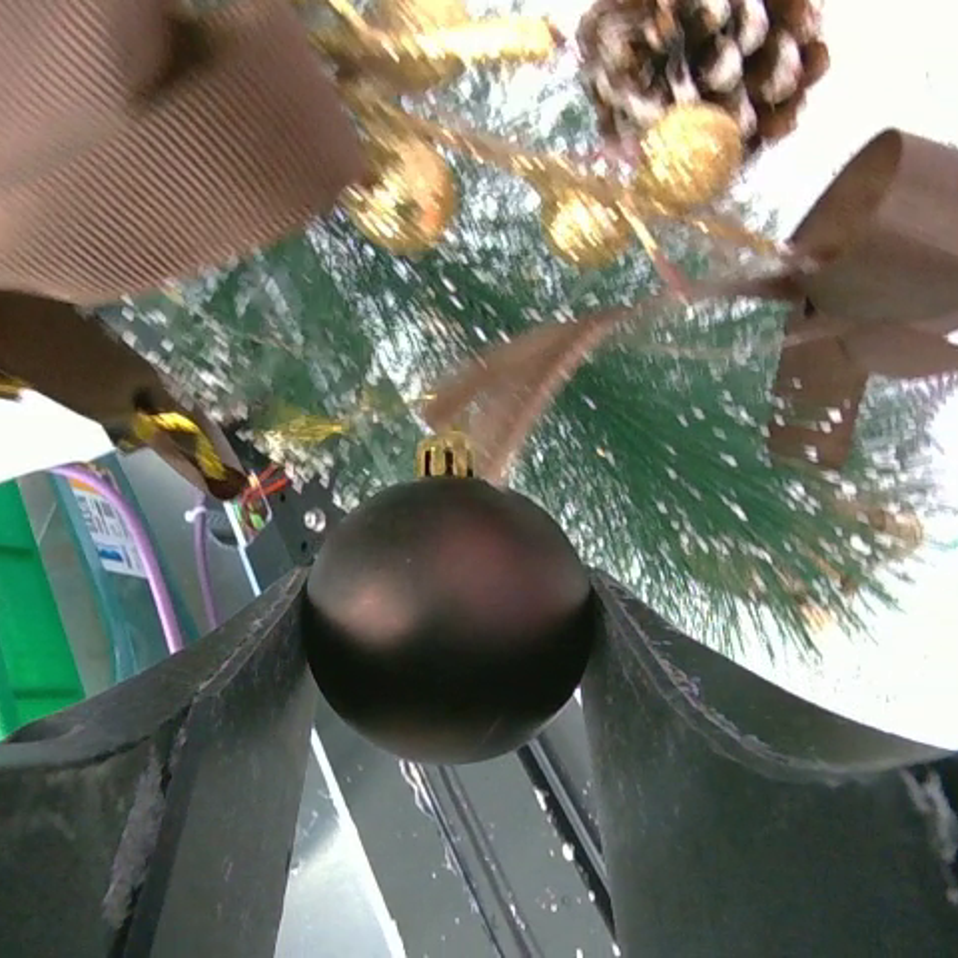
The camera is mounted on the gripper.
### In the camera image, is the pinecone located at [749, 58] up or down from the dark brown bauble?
up

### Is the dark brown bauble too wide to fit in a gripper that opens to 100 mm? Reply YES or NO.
NO

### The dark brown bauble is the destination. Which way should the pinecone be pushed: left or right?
left

